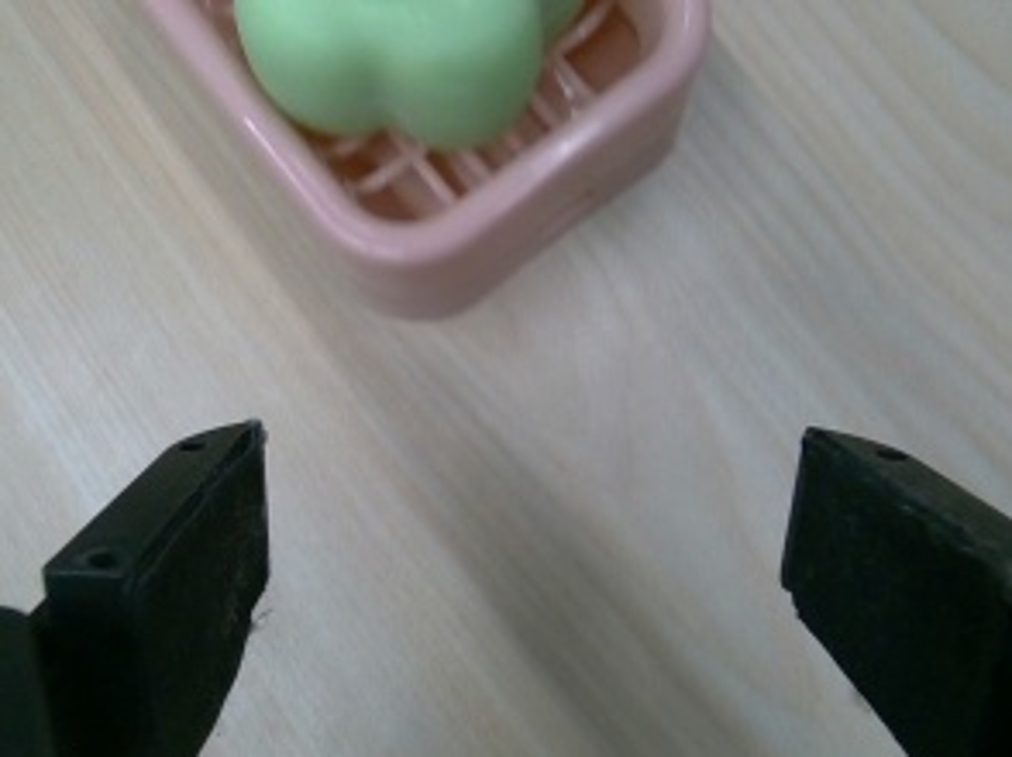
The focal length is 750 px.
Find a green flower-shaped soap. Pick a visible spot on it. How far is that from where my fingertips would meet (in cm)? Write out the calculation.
Where the fingertips would meet: pixel (512, 456), depth: about 11.2 cm
Green flower-shaped soap: pixel (421, 67), depth: about 11.9 cm
Forward = object depth - fingertip depth = 11.9 - 11.2 = 0.7 cm
Right of the fingertips: about -1.4 cm
Down from the fingertips: about -6.2 cm
Distance = sqrt(forward^2 + right^2 + down^2) = sqrt(0.7^2 + (-1.4)^2 + (-6.2)^2) = 6.4 cm
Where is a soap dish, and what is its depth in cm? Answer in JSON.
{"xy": [435, 218], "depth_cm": 13.2}
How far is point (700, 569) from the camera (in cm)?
15.5
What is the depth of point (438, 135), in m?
0.131
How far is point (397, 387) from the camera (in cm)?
16.1
